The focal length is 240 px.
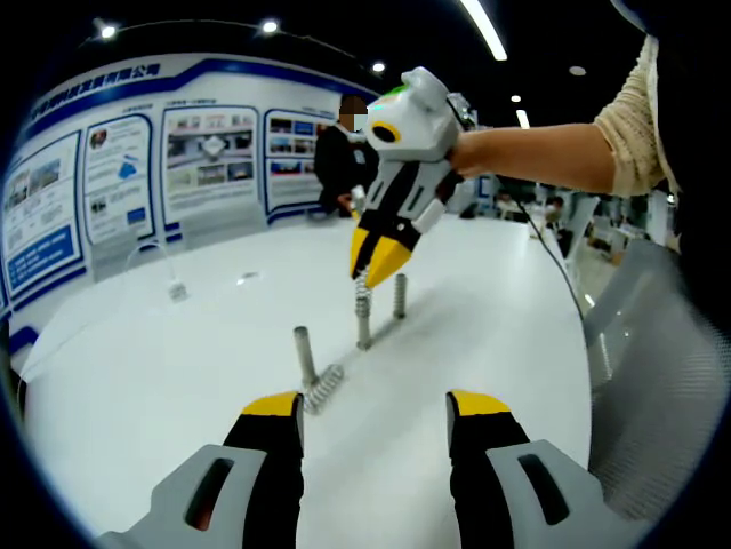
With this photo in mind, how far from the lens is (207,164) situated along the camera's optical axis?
155.6 centimetres

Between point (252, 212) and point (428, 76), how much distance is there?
1117 millimetres

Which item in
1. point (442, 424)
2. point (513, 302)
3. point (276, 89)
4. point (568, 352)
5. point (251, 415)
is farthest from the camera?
point (276, 89)

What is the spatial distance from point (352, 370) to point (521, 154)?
0.285 meters

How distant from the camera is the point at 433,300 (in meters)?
0.362

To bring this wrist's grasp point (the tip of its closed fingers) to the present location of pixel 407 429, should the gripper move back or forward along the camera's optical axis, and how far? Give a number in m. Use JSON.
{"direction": "forward", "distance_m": 0.041}

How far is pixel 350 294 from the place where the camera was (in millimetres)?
387

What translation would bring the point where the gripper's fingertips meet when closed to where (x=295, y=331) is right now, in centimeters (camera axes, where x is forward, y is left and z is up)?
(6.7, 6.2, 1.9)

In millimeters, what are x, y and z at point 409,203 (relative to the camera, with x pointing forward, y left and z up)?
(202, -35, 68)

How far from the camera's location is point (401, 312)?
31.2 centimetres

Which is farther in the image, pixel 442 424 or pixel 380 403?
pixel 380 403

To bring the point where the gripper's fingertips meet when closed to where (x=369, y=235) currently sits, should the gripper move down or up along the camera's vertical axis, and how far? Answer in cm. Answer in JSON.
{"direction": "up", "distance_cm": 10.1}

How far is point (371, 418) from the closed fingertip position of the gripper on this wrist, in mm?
72

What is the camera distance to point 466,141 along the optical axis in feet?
0.678

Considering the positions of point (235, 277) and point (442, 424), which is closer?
point (442, 424)

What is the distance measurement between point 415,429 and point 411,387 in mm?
47

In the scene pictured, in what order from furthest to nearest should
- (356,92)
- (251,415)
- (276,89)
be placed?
(356,92), (276,89), (251,415)

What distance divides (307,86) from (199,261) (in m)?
2.508

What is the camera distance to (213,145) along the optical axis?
1.532m

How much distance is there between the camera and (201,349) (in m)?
0.236

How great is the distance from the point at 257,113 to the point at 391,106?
2.396 meters

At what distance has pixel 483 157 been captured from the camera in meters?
0.215

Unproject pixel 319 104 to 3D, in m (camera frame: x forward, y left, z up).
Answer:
(2.186, 0.570, 2.001)

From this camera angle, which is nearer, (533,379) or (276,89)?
(533,379)

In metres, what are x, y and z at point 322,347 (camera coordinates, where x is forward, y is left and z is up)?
(0.258, 0.052, -0.073)

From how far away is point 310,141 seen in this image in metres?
2.280

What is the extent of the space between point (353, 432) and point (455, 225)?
1.127 meters
